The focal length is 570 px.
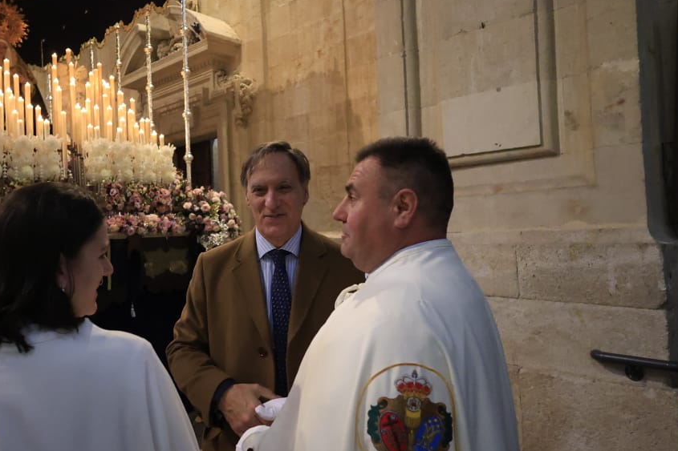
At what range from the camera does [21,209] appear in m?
1.17

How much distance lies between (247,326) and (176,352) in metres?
0.35

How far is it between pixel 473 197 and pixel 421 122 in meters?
0.64

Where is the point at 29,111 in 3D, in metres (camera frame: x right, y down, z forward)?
(-2.77, -1.02, 4.77)

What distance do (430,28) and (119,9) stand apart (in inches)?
182

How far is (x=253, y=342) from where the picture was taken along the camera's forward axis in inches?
82.4

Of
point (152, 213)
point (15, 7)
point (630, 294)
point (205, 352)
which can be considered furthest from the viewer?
point (15, 7)

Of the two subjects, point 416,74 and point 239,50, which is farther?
point 239,50

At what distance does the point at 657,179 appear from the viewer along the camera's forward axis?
3.06 metres

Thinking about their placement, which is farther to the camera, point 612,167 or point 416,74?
point 416,74

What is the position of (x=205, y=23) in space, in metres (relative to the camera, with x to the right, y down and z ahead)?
(-1.88, -2.81, 7.76)

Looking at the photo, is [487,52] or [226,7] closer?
[487,52]

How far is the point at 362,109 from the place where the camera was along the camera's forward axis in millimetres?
6642

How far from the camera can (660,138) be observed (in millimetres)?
3139

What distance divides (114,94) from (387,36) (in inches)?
120

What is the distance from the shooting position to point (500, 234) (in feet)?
11.0

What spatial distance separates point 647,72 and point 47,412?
311 cm

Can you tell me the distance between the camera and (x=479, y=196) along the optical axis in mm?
3503

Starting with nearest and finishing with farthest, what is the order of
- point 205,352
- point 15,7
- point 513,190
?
point 205,352, point 513,190, point 15,7

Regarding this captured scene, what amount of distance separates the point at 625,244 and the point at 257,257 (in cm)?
182

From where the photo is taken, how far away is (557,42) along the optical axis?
3.28m

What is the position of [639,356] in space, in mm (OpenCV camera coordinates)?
(1357, 607, 2830)

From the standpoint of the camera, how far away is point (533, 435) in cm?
314
